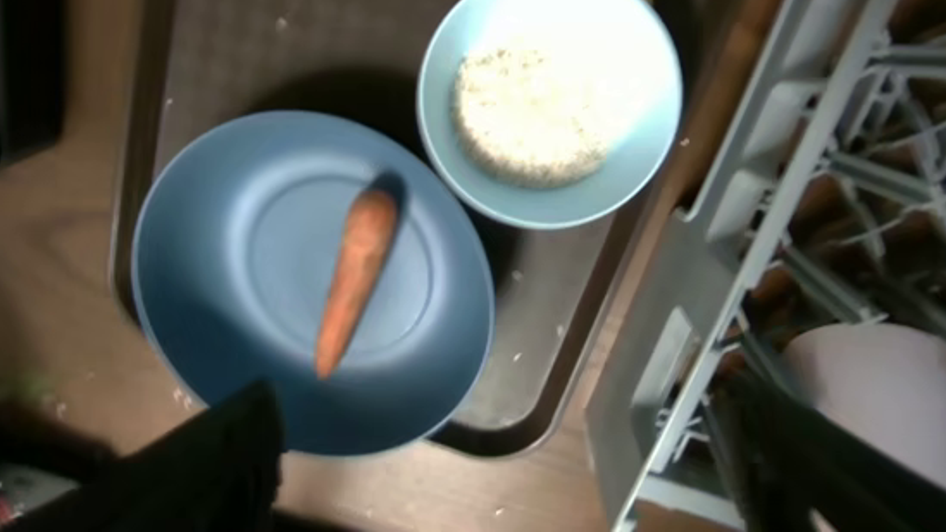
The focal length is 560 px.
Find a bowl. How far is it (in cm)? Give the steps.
Location: (555, 4)
Edges: (453, 191), (643, 1)
Span in the image = √((643 - 453)² + (191 - 1)²) = 269 px
Actual span ≈ 12.2 cm
Distance = focal length · actual span / span in the image = 560 · 12.2 / 269 = 25.4 cm
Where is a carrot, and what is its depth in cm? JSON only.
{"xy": [371, 216], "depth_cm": 30.4}
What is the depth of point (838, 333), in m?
0.262
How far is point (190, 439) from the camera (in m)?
0.070
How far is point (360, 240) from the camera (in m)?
0.308
